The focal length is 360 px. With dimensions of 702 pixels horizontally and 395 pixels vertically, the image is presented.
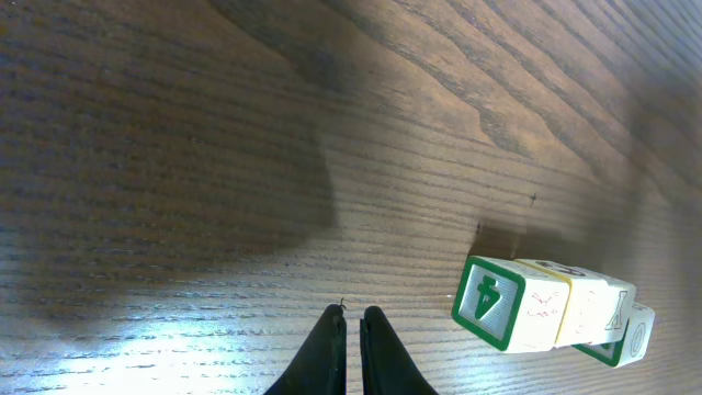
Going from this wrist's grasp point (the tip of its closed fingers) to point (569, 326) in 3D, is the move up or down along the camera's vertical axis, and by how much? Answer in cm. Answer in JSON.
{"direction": "down", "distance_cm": 2.0}

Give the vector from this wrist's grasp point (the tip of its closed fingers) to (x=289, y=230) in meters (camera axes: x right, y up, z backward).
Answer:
(-0.019, 0.024, -0.017)

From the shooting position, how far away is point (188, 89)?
0.092 meters

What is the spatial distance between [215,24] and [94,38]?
2.7 centimetres

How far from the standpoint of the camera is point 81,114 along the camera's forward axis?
0.082 meters

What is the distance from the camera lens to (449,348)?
0.160 meters

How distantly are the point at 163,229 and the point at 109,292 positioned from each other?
0.020 m

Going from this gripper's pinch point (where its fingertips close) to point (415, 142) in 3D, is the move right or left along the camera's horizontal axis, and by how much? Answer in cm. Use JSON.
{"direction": "right", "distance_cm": 2.3}

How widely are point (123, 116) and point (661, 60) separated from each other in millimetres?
276

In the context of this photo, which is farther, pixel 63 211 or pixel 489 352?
pixel 489 352

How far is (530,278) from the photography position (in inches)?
5.20

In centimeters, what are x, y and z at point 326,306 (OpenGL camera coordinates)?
(-0.9, -3.8, -12.4)

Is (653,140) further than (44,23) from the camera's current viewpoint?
Yes

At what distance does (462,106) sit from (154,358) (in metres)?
0.133

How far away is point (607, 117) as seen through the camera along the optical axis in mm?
191

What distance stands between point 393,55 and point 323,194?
53mm

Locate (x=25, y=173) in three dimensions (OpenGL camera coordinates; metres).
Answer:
(-0.073, 0.006, -0.079)

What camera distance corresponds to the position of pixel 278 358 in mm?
118

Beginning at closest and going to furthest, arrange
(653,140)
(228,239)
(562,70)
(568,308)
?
(228,239), (568,308), (562,70), (653,140)

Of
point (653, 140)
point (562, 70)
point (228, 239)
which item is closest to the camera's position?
point (228, 239)

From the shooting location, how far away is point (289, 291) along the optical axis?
0.380 ft

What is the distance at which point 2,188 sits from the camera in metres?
0.078

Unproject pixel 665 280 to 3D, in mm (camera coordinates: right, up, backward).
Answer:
(239, -63, -270)

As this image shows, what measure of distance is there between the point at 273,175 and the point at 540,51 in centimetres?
13.0

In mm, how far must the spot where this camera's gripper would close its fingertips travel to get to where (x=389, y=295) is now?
45

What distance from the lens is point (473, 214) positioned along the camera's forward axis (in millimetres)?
152
